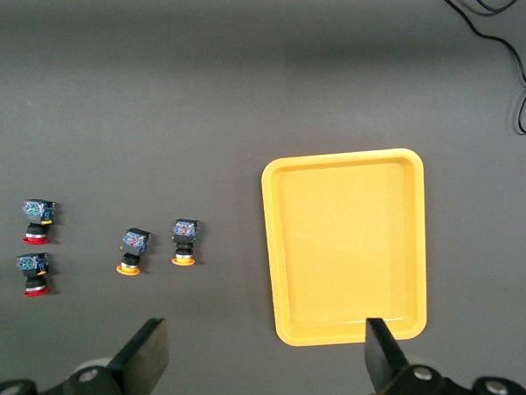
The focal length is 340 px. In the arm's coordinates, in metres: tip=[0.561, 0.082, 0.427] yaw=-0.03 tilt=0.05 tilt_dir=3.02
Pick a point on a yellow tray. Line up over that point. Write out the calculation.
Yellow tray: pixel (344, 213)
Where the gripper would land: (286, 217)
Error right in the image ≈ 0.102 m
Error up in the image ≈ 0.006 m
Image right, in the arm's axes = (cos(yaw), sin(yaw)) = (cos(-0.03), sin(-0.03)) = (1.000, -0.030)
Image up, in the arm's axes = (-sin(yaw), cos(yaw)) = (0.030, 1.000)
Move = error right × image right + error up × image up = 0.102 × (1.000, -0.030) + 0.006 × (0.030, 1.000) = (0.102, 0.003) m
Goal = tip + move = (0.561, 0.082) + (0.102, 0.003) = (0.663, 0.085) m
Distance to move = √(0.102² + 0.003²) = 0.102 m
Already lined up (within 0.02 m)? 0.102 ≥ 0.02, so no
